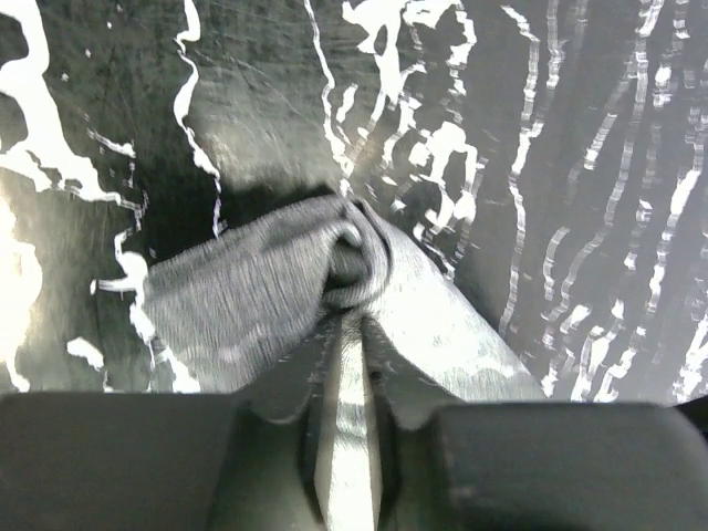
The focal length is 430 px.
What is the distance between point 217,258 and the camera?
0.13m

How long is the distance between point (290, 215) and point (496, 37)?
10.2 cm

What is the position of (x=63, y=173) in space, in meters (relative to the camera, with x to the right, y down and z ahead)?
(-0.076, -0.025, 0.111)

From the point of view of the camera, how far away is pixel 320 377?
92 mm

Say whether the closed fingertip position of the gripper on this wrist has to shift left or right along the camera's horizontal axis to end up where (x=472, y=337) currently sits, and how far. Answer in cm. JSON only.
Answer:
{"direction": "right", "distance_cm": 5.3}

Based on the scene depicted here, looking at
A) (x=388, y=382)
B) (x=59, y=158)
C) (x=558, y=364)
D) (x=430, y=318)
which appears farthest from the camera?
(x=558, y=364)

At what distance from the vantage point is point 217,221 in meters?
0.14

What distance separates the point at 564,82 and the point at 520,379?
136 mm

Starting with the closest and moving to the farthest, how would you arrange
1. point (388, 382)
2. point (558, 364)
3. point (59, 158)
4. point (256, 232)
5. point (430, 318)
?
point (388, 382) < point (59, 158) < point (256, 232) < point (430, 318) < point (558, 364)

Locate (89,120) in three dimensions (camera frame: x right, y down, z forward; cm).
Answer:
(-6.8, -3.8, 11.0)

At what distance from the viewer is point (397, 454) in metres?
0.05

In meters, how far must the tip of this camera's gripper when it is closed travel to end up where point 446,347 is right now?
0.05

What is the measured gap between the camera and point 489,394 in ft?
0.64

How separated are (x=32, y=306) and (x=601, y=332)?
0.29 meters

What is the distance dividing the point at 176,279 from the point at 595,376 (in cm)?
28.5

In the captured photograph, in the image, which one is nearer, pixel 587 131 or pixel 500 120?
pixel 500 120

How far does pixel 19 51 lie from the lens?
0.10 metres

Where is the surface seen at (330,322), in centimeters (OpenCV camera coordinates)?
(-0.8, 1.6, 13.4)

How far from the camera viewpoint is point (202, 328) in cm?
12.3

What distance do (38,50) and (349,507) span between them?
18.6 centimetres

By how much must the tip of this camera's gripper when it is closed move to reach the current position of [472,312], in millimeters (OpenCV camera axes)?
(55, 0, 44)

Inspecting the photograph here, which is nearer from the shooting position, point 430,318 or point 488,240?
point 430,318

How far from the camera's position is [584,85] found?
0.619 ft

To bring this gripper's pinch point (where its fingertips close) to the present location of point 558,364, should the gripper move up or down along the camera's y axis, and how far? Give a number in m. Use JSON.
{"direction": "down", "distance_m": 0.039}

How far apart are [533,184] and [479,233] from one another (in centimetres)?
3.5

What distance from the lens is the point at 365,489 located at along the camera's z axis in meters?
0.18

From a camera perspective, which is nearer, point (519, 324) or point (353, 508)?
point (353, 508)
